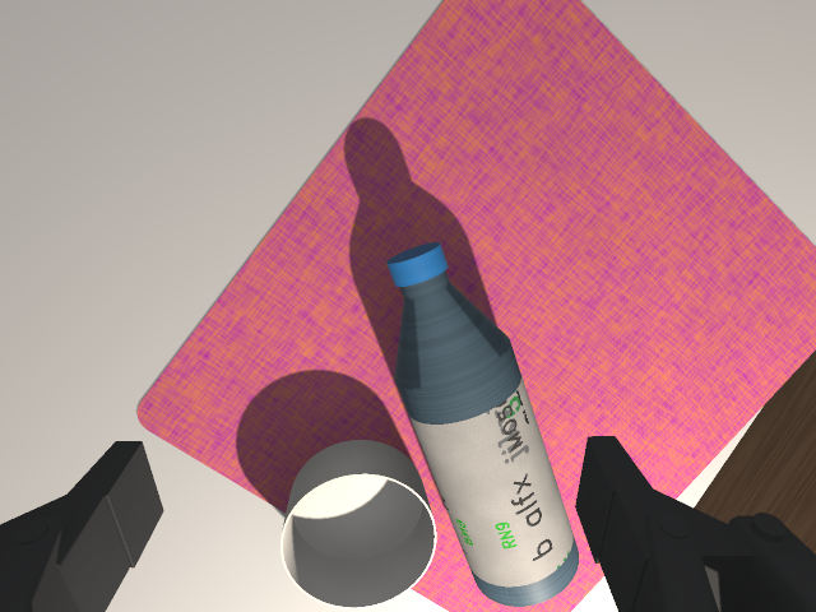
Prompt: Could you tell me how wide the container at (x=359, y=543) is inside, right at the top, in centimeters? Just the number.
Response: 9

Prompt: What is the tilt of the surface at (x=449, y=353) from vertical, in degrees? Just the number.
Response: 63

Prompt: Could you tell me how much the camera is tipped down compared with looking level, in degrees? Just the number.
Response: 75

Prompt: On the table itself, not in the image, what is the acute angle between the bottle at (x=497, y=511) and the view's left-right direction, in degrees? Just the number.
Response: 70

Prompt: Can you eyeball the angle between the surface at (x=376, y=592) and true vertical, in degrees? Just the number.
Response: 1

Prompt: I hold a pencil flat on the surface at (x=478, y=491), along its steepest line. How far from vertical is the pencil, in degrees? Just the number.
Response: 68

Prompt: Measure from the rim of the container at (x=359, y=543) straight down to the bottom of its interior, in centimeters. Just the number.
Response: 4

